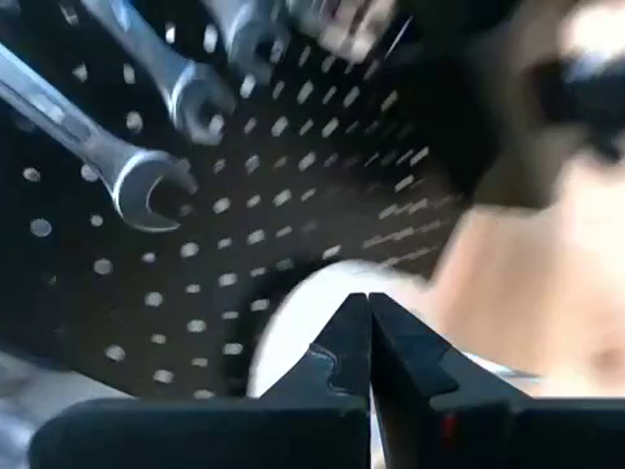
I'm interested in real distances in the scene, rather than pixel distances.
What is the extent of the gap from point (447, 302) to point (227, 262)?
0.209 metres

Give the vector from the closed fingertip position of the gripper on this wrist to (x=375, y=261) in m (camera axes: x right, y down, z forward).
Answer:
(0.026, -0.002, 0.174)

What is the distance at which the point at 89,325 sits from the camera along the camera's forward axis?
6.47 inches

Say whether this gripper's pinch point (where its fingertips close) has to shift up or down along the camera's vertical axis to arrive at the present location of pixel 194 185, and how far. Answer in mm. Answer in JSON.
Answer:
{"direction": "up", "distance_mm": 41}

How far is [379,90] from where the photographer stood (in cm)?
25.8

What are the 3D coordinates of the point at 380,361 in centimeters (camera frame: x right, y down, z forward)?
(1.4, 2.5, 8.4)

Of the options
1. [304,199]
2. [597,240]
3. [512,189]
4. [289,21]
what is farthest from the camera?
[597,240]

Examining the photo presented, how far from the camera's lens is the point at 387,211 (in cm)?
28.6

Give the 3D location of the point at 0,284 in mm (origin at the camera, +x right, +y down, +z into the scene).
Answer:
(-104, 17, 145)

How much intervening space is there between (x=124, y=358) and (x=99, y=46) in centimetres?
12.0

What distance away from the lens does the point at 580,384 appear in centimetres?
25.1

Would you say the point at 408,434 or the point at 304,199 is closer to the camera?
the point at 408,434

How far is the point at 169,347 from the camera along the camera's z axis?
0.188 metres

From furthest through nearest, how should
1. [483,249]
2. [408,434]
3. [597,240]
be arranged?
[483,249] → [597,240] → [408,434]

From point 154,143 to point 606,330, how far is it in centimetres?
28.6

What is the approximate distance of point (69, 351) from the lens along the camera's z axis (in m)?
0.162

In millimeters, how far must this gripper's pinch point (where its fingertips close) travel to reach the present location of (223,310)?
111

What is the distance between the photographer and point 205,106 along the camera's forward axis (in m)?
0.186

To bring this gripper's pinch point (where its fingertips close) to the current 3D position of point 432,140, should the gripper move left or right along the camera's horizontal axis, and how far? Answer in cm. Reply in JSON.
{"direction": "right", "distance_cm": 5.9}

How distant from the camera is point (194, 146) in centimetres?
18.5

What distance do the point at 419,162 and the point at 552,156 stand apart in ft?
0.285

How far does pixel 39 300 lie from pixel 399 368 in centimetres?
13.5

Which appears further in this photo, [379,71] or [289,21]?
[379,71]

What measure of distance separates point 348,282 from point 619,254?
0.197 metres

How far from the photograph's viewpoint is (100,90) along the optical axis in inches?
6.25

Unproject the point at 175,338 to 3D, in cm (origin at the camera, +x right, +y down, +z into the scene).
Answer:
(-6.0, 4.6, 18.9)
